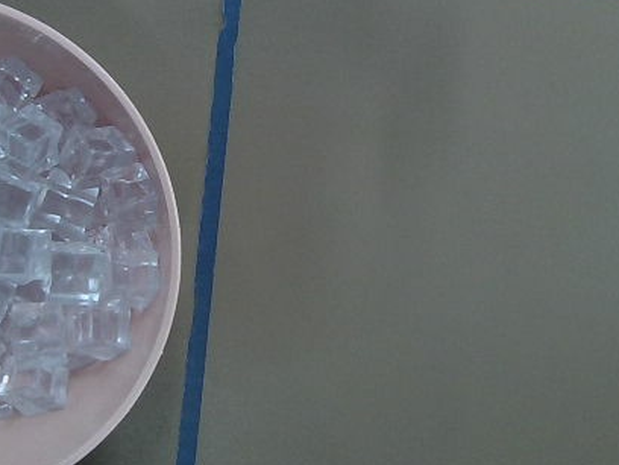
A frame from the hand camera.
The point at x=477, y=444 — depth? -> 39.3 centimeters.
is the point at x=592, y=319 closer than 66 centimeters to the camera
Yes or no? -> Yes.
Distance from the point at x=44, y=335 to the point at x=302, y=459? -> 15.6 centimeters.
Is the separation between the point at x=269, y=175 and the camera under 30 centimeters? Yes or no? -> No.
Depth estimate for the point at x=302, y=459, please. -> 38.1 centimeters.
